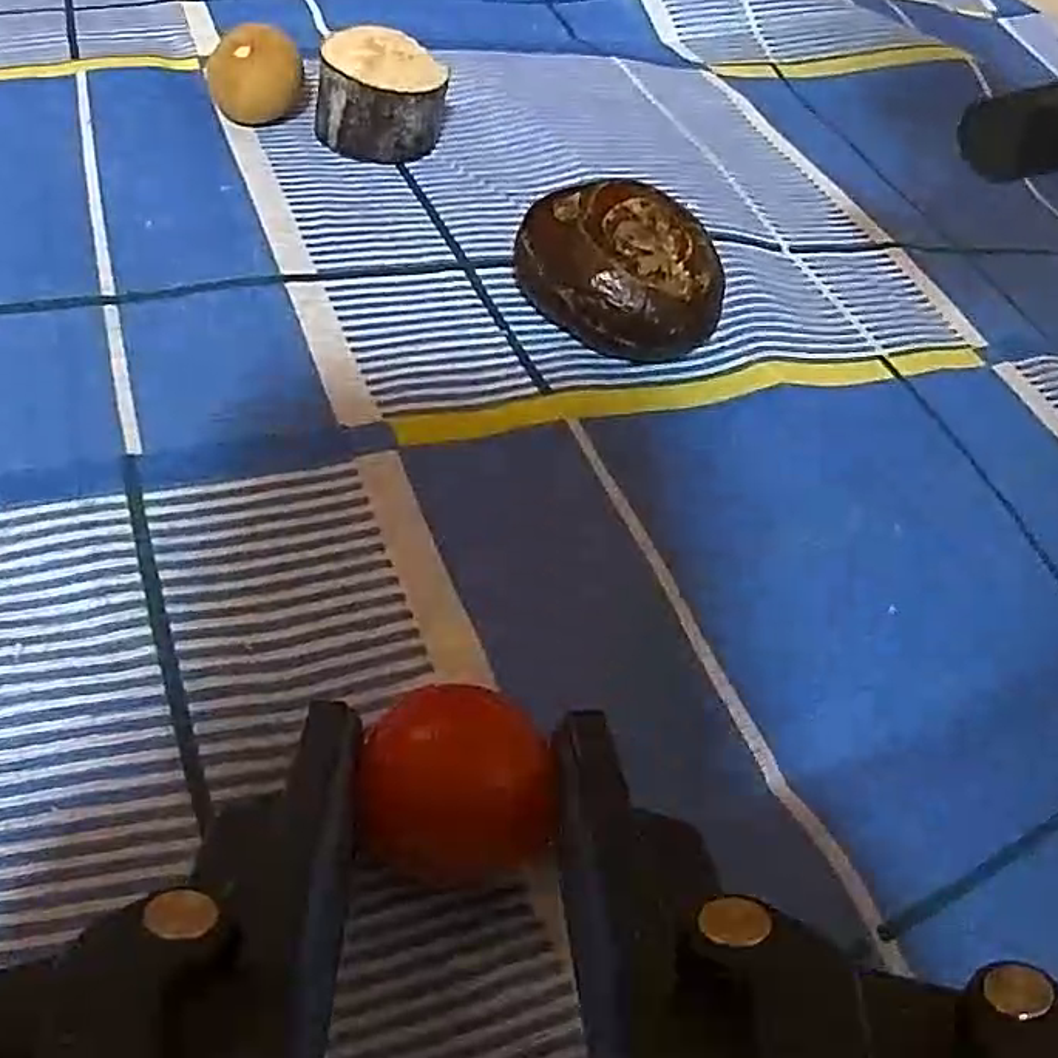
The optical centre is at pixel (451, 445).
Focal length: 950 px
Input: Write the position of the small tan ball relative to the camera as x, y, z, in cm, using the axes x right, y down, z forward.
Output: (-5.0, -10.5, 22.1)
